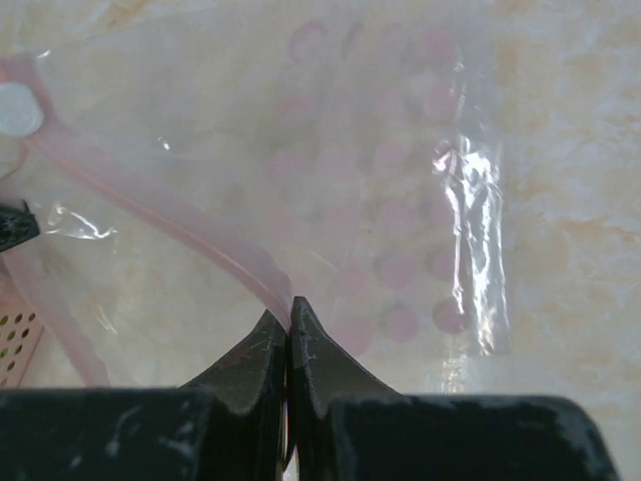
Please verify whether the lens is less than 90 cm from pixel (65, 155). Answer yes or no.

Yes.

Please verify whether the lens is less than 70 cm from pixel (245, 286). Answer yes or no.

Yes.

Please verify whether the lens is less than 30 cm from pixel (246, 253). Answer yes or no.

No.

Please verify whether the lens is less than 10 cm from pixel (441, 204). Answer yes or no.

No.

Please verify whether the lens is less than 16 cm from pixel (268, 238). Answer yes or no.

No.

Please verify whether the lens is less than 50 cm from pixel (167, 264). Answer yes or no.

Yes.

